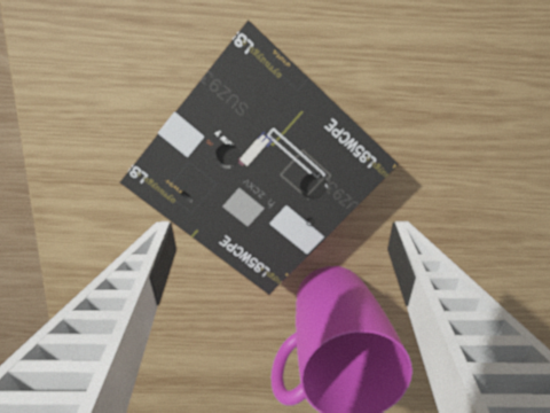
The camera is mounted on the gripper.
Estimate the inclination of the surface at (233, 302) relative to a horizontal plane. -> Roughly 0°
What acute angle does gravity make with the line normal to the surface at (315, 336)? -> Roughly 89°
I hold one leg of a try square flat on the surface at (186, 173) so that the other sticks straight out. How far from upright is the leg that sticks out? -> Roughly 0°
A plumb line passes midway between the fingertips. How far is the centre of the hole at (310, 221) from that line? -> Roughly 0.053m
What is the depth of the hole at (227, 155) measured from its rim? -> Roughly 0.007m
